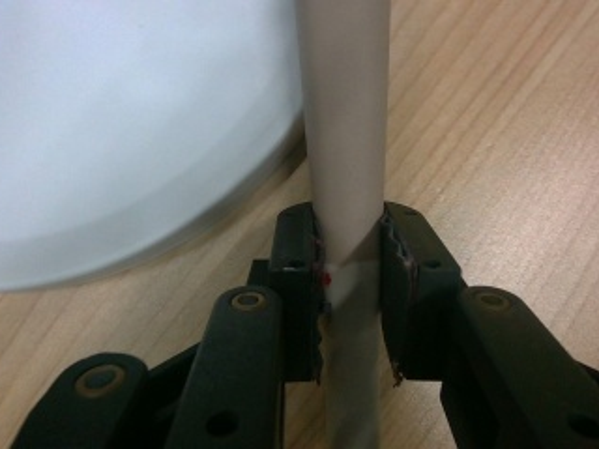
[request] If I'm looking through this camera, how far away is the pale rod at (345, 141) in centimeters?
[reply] 7.8 centimeters.
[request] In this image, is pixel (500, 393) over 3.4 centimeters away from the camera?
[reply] Yes.
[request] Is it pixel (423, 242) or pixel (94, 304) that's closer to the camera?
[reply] Pixel (423, 242).
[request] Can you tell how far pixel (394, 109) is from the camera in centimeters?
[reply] 11.7 centimeters.
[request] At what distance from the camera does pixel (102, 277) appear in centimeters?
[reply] 11.8 centimeters.
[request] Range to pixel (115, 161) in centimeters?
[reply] 11.2 centimeters.
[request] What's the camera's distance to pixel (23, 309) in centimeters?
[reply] 12.0 centimeters.
